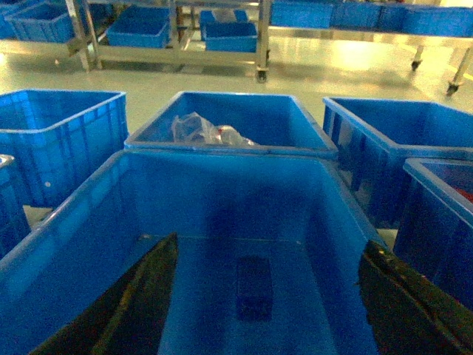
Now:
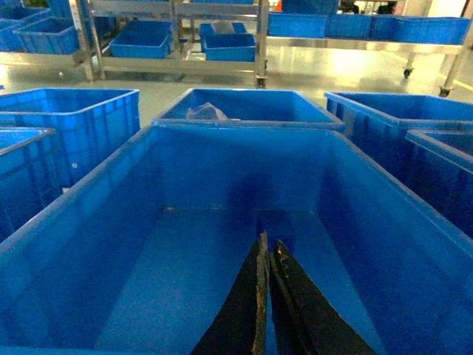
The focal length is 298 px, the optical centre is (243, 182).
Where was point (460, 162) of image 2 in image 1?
[461, 212]
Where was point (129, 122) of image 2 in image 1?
[114, 129]
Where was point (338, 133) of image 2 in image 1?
[329, 162]
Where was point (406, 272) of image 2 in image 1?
out of view
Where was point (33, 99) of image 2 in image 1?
[14, 102]
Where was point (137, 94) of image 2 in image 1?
[124, 97]
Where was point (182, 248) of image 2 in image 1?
hidden
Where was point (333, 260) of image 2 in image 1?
[316, 309]
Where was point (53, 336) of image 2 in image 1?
out of view
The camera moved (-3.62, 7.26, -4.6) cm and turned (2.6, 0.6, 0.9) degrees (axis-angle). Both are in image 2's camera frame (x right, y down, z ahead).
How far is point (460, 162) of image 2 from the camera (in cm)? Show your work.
Same point in image 1: (461, 212)
Lens distortion: small
Corrected for the turn = (461, 212) rotated by (-2.6, -0.6, -0.9) degrees = (458, 222)
Parallax in y = 222 - 162 = 60 px
Pixels from centre = 222 - 182 = 40 px
Depth = (focal length * move down - pixels from centre * move ahead) / parallax = (298 * 7.26 - 40 * (-4.6)) / 60 = (2163.48 - (-184)) / 60 = 2347.48 / 60 = 39.1 cm
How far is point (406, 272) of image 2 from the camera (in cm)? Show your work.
Same point in image 1: out of view, so can't triangulate
Estimated depth ~ 27.3 cm
